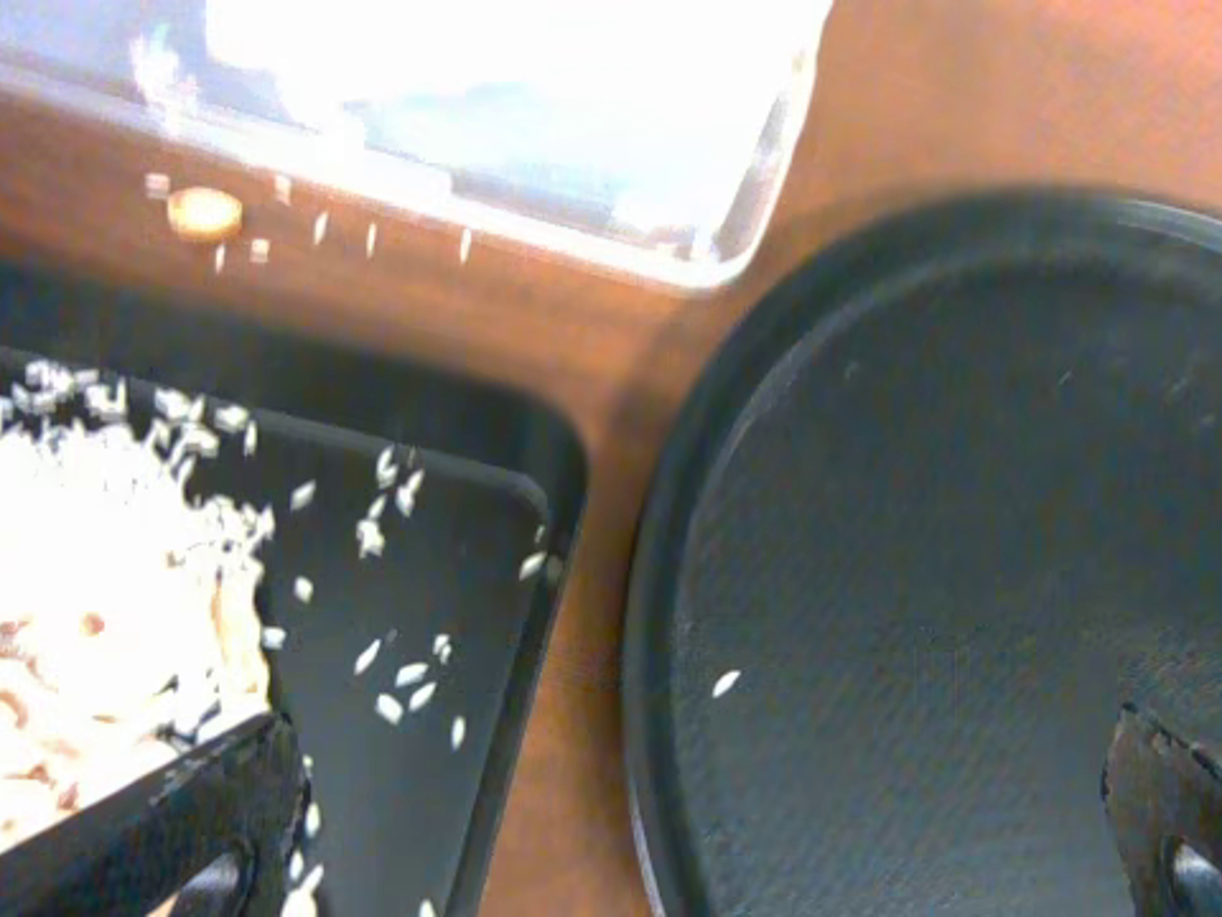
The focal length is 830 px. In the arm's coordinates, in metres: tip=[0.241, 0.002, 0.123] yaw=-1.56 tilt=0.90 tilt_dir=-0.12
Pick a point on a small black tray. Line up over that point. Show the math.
Small black tray: at (339, 403)
Going straight down, the gripper lands at: (626, 801)
Offset right in the image ≈ -0.091 m
Offset up in the image ≈ 0.109 m
Image right, in the arm's axes = (cos(yaw), sin(yaw)) = (cos(-1.56), sin(-1.56)) = (0.011, -1.000)
Image up, in the arm's axes = (-sin(yaw), cos(yaw)) = (1.000, 0.011)
Move = offset right × image right + offset up × image up = -0.091 × (0.011, -1.000) + 0.109 × (1.000, 0.011) = (0.108, 0.092) m
Target = tip + move = (0.241, 0.002) + (0.108, 0.092) = (0.349, 0.094) m
Length of the move = √(0.108² + 0.092²) = 0.142 m
Lined up before the move (within 0.02 m)? 0.142 ≥ 0.02, so no
